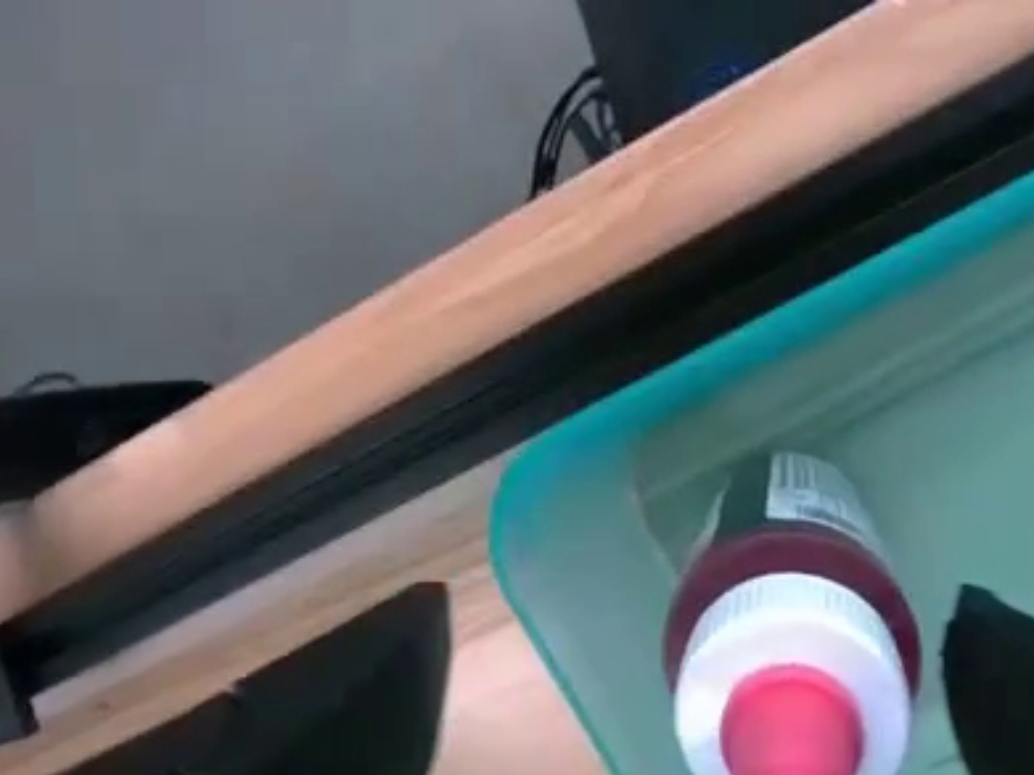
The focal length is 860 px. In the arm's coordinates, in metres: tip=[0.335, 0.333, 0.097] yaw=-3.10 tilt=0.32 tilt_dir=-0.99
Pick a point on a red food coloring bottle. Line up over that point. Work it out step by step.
Red food coloring bottle: at (786, 657)
Going straight down, the gripper lands at: (712, 632)
Gap right in the image ≈ 0.009 m
Gap up in the image ≈ 0.002 m
Image right, in the arm's axes = (cos(yaw), sin(yaw)) = (cos(-3.10), sin(-3.10)) = (-0.999, -0.042)
Image up, in the arm's axes = (-sin(yaw), cos(yaw)) = (0.042, -0.999)
Move = gap right * image right + gap up * image up = 0.009 * (-0.999, -0.042) + 0.002 * (0.042, -0.999) = (-0.009, -0.002) m
Target = tip + move = (0.335, 0.333) + (-0.009, -0.002) = (0.326, 0.331) m
Distance to move = sqrt((-0.009)^2 + (-0.002)^2) = 0.009 m
Lined up before moving (within 0.02 m)? 0.009 < 0.02, so yes
